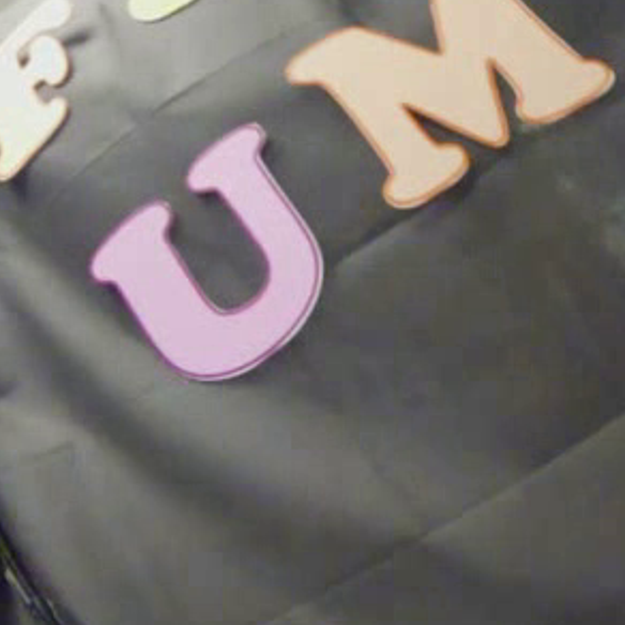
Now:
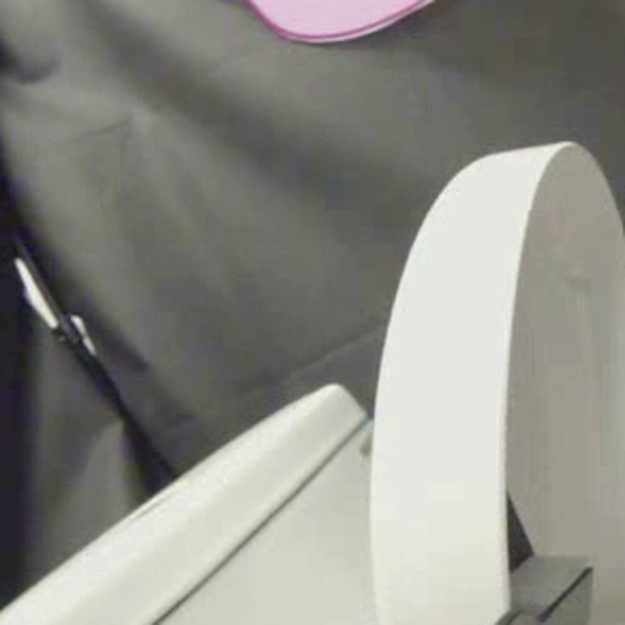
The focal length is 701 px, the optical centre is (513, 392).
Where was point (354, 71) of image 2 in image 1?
[237, 405]
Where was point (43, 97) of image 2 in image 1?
[6, 414]
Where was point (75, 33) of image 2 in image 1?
[25, 355]
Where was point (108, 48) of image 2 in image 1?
[51, 372]
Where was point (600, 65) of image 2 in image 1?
[429, 386]
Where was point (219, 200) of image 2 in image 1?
[143, 513]
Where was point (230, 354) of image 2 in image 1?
out of view
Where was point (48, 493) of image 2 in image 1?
out of view
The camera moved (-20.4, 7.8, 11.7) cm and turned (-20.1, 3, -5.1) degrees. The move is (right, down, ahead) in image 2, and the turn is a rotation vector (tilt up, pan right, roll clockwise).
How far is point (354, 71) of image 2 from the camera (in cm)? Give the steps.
Match in image 1: (237, 405)
Lens distortion: too large to triangulate
Depth by eye ≈ 59.7 cm
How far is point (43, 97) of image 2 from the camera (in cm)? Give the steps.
Match in image 1: (6, 414)
Lens distortion: too large to triangulate
Depth by eye ≈ 57.5 cm
